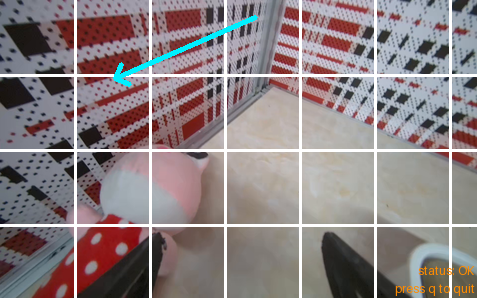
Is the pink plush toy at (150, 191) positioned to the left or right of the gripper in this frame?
left

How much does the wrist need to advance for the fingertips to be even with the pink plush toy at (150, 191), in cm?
5.9

